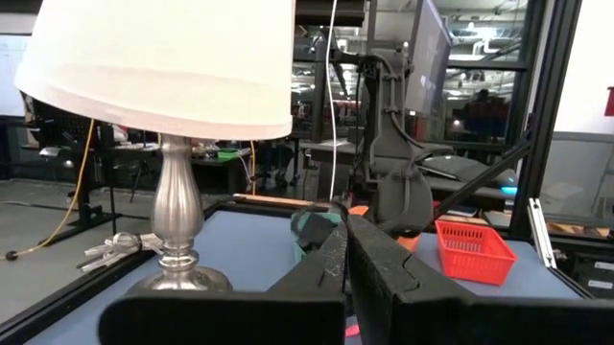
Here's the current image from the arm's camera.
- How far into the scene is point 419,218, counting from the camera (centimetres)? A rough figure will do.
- Around 34 centimetres
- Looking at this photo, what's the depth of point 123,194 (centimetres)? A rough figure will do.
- Around 350 centimetres
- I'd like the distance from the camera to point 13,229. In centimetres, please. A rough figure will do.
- Around 249 centimetres
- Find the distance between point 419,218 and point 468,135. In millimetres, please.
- Around 3670 millimetres
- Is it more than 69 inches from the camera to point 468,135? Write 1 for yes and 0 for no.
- 1
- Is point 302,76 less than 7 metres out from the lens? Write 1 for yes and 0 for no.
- 1
